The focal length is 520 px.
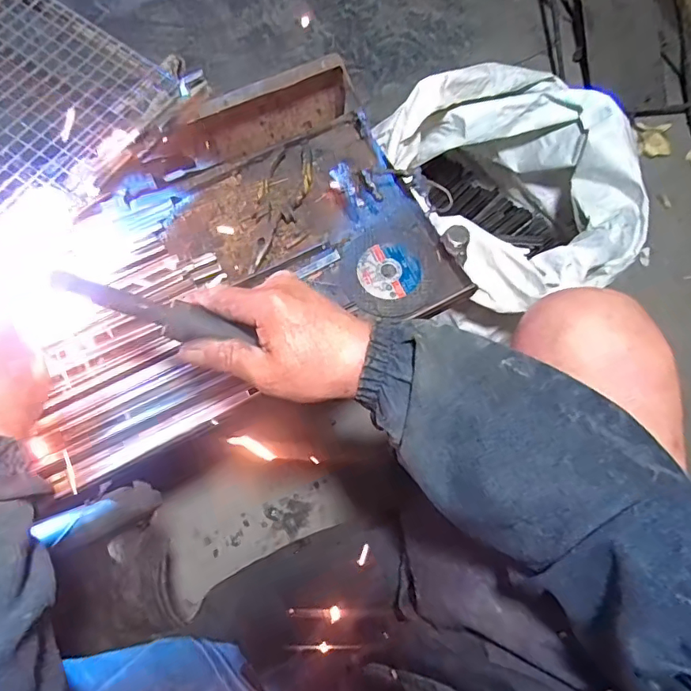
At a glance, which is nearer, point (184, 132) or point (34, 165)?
point (34, 165)

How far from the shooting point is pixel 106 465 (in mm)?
419

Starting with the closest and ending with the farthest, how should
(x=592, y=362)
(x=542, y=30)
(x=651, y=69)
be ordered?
(x=592, y=362), (x=651, y=69), (x=542, y=30)

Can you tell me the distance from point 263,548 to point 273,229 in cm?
50.9

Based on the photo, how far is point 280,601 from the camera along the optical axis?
1.699ft

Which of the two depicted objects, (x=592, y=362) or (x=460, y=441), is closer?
(x=460, y=441)

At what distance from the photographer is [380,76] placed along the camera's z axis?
1.10m

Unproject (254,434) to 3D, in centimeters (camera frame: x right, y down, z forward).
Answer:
(-14.9, 14.5, 83.8)

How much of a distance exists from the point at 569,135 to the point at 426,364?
58.9 centimetres

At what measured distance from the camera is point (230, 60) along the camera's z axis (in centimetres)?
111.0

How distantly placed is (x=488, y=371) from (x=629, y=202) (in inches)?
19.71

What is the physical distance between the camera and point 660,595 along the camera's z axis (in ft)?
0.88

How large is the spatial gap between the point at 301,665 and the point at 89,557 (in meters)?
0.22

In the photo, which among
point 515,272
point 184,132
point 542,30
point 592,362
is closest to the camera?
point 592,362

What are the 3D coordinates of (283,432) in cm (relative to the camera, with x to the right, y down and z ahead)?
(-10.3, 14.2, 84.5)

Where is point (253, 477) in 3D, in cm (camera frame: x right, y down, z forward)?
(-15.0, 21.4, 83.0)

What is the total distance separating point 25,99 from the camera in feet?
1.36

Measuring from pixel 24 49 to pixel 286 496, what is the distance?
2.172 ft

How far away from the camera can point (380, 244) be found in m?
0.54

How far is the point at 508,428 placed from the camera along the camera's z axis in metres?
0.33

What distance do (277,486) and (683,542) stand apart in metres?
0.64

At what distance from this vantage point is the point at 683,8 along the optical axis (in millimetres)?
1129

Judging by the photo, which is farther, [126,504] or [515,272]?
[515,272]
